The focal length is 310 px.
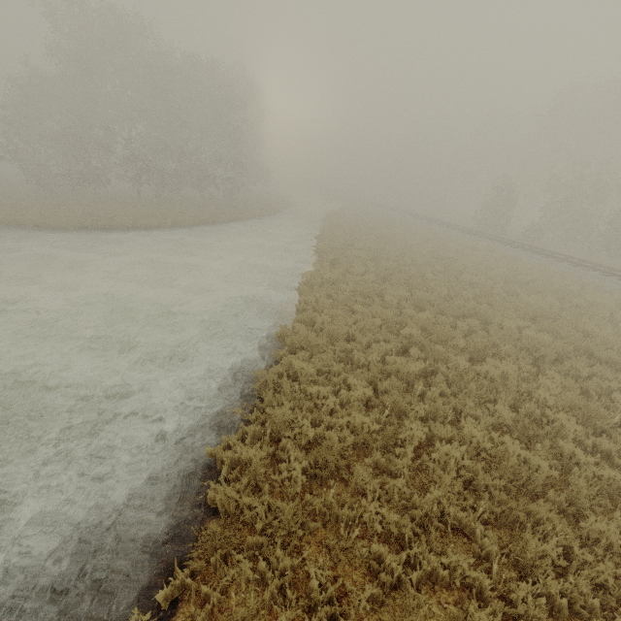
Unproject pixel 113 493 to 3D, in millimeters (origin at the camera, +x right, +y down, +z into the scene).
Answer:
(-3172, 2938, 4988)

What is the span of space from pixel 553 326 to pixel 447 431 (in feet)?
25.0

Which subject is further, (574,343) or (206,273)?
(206,273)

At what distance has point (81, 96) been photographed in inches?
1167

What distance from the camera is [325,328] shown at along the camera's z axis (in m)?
10.1

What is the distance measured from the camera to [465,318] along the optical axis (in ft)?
38.3

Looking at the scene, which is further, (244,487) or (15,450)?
(15,450)

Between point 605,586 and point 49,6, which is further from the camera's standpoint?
point 49,6

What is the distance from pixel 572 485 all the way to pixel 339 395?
435 cm

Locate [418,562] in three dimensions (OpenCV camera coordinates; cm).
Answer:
(144, 336, 414)

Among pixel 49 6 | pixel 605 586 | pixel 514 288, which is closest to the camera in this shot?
pixel 605 586

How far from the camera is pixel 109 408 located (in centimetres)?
679

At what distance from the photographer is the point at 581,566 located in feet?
13.9

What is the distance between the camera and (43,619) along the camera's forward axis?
3572 mm

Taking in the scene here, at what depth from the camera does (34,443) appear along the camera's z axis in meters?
5.86

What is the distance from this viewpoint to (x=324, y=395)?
7.04m

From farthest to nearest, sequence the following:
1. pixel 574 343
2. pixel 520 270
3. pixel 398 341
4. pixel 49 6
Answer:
pixel 49 6 → pixel 520 270 → pixel 574 343 → pixel 398 341

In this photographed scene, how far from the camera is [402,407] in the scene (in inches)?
265
